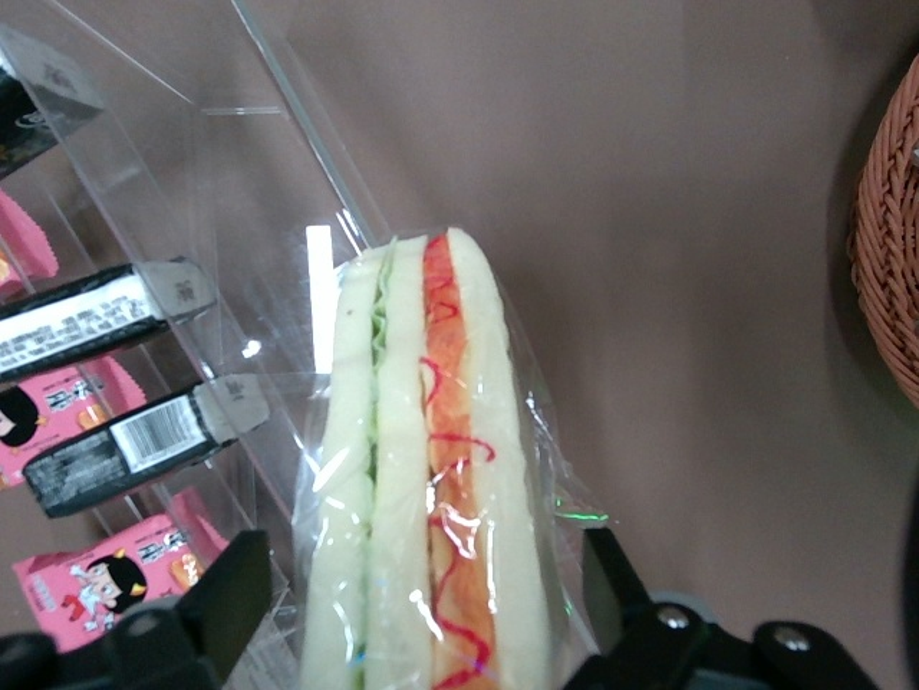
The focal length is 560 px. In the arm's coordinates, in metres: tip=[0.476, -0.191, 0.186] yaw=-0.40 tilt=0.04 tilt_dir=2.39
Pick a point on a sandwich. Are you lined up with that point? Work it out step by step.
Sandwich: at (425, 588)
Spot straight below the gripper: (431, 536)
Offset right in the picture ≈ 0.004 m
Offset up in the picture ≈ 0.009 m, after correcting for the viewing angle (in raw pixels, the point is below the landing spot)
Picture right, in the arm's axes = (cos(yaw), sin(yaw)) = (cos(-0.40), sin(-0.40)) = (0.921, -0.389)
Picture up, in the arm's axes = (-sin(yaw), cos(yaw)) = (0.389, 0.921)
Move = offset right · picture right + offset up · picture up = 0.004 · (0.921, -0.389) + 0.009 · (0.389, 0.921) = (0.007, 0.007) m
New position = tip + move = (0.476, -0.191) + (0.007, 0.007) = (0.483, -0.184) m
Length of the move = √(0.007² + 0.007²) = 0.010 m
Lined up (within 0.02 m)? 0.010 < 0.02, so yes
